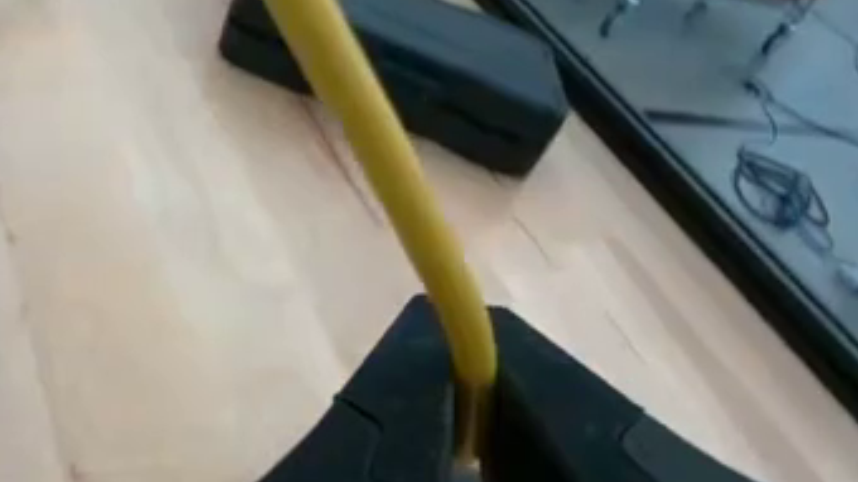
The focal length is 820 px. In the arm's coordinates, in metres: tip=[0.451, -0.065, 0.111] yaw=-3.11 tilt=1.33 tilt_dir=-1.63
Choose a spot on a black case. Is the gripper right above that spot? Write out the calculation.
Black case: pixel (470, 79)
Where the gripper would land: below the picture
Offset right in the picture ≈ 0.053 m
Offset up in the picture ≈ 0.242 m
Picture right, in the arm's axes = (cos(yaw), sin(yaw)) = (cos(-3.11), sin(-3.11)) = (-1.000, -0.032)
Picture up, in the arm's axes = (-sin(yaw), cos(yaw)) = (0.032, -1.000)
Move = offset right * picture right + offset up * picture up = 0.053 * (-1.000, -0.032) + 0.242 * (0.032, -1.000) = (-0.045, -0.244) m
New position = tip + move = (0.451, -0.065) + (-0.045, -0.244) = (0.406, -0.309) m
Distance to move = sqrt((-0.045)^2 + (-0.244)^2) = 0.248 m
Lined up (within 0.02 m)? 0.248 >= 0.02, so no
